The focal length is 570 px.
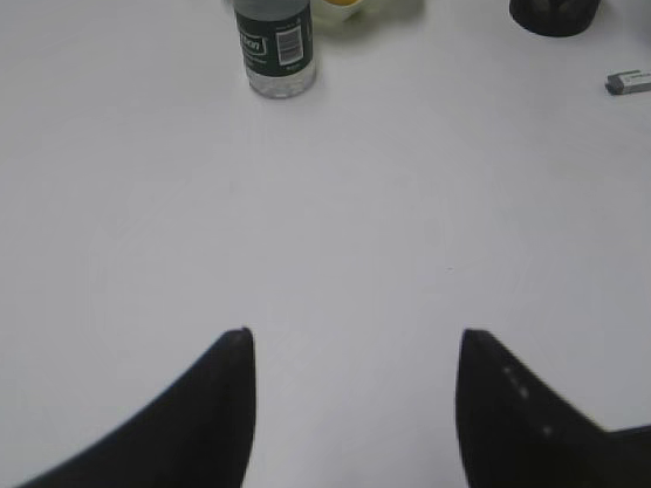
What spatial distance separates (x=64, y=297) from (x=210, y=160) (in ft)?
0.45

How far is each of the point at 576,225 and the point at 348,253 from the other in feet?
0.52

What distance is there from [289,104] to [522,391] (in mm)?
402

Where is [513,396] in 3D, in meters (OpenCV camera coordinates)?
(0.029, 0.024, 0.090)

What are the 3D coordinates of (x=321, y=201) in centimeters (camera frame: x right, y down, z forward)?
(-0.3, -3.0, 40.7)

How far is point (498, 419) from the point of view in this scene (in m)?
0.09

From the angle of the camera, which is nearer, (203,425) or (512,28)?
(203,425)

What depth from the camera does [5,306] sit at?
0.36 metres

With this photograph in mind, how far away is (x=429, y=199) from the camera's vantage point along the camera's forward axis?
40.7 centimetres

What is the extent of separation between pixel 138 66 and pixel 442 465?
392mm

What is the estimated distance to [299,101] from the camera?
1.531 ft

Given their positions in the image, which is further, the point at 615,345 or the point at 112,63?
the point at 112,63

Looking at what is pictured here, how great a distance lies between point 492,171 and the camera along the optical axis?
0.42m

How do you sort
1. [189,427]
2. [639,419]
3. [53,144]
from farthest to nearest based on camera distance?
[53,144] > [639,419] > [189,427]

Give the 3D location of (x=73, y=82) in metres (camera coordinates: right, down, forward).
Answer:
(-0.208, -0.133, 0.480)

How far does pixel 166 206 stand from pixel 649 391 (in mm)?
325

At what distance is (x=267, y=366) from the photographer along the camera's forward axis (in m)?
0.34

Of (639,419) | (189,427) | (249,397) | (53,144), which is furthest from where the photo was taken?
(53,144)

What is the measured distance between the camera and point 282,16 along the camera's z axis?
40.4 centimetres

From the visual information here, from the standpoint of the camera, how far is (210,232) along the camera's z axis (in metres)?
0.39

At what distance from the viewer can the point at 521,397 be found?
8.9 centimetres

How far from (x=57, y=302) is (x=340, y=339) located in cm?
17.6

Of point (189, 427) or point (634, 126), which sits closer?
point (189, 427)
